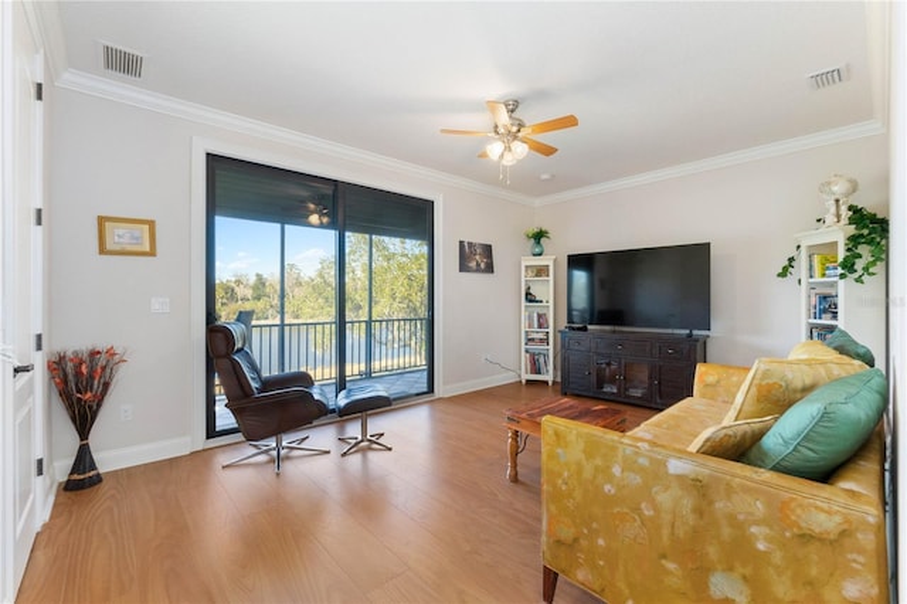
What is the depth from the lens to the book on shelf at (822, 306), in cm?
320.7
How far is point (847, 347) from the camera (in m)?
1.864
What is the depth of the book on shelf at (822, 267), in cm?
314.3
